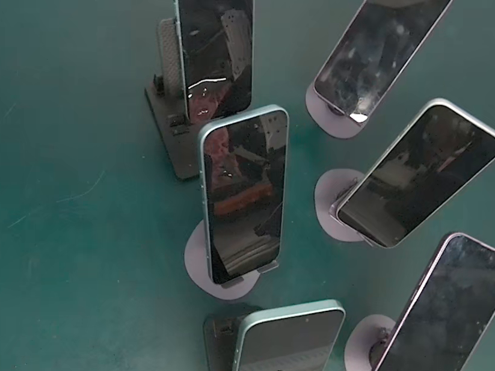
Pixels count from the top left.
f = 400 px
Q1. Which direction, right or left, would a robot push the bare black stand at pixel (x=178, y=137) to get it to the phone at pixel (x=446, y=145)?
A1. Right

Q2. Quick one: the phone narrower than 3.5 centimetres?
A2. No

